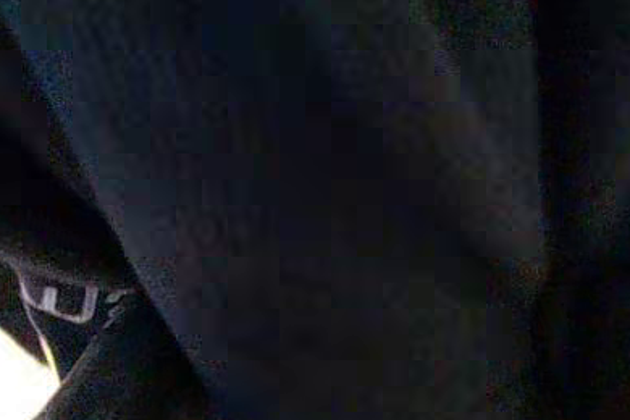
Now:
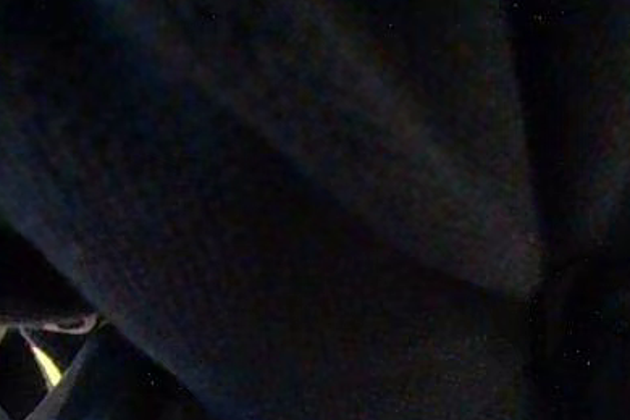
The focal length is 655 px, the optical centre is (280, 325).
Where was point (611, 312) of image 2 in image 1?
on the gripper
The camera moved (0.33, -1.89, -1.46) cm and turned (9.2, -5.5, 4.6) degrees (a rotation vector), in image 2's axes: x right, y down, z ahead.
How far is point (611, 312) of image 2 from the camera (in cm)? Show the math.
In image 1: it moves with the camera, so can't triangulate
Depth ≈ 7.5 cm
